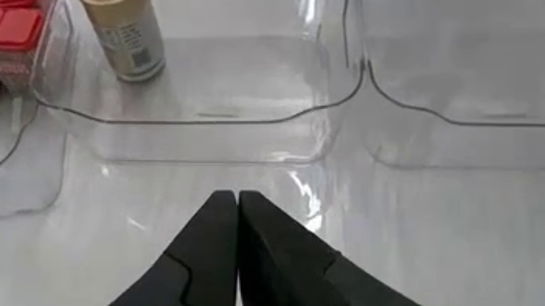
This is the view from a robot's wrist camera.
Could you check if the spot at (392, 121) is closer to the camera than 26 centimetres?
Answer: No.
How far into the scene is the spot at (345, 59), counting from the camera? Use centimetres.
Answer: 50.7
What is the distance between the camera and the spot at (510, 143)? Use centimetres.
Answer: 46.2
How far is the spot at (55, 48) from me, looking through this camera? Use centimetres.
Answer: 43.4
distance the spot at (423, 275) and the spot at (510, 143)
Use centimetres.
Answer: 14.3
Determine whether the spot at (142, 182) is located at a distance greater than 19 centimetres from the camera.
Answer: Yes.
